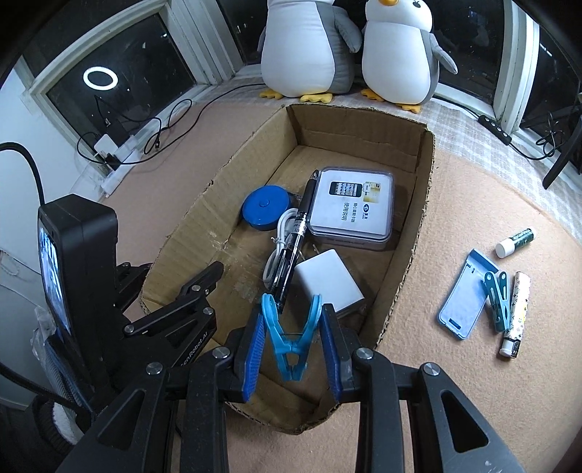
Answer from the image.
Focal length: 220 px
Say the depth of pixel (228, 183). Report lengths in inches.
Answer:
Looks like 8.1 inches.
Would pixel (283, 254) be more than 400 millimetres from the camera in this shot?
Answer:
No
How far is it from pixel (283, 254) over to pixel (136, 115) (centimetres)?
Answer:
60.7 centimetres
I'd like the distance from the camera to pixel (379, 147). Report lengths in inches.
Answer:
I'd estimate 8.3 inches.
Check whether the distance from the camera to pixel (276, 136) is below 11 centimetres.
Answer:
No
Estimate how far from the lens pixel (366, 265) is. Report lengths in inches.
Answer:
Close to 7.2 inches.
